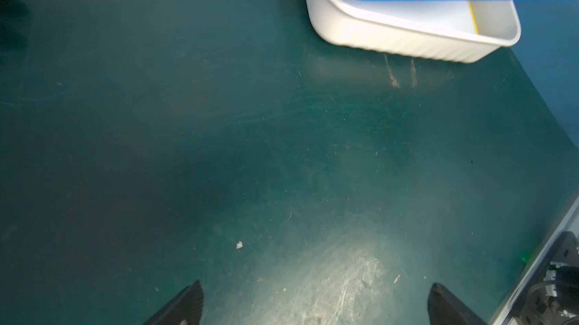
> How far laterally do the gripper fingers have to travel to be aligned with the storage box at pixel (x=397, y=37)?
About 11.4 centimeters right.
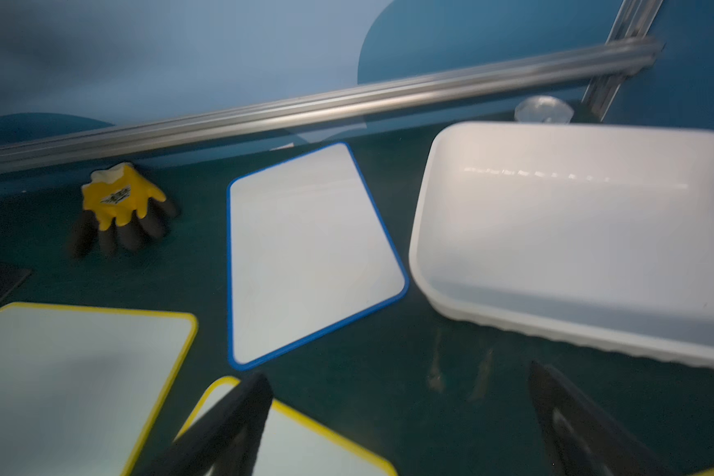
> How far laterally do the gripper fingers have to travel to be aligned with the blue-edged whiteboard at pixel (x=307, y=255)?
About 12.1 centimeters left.
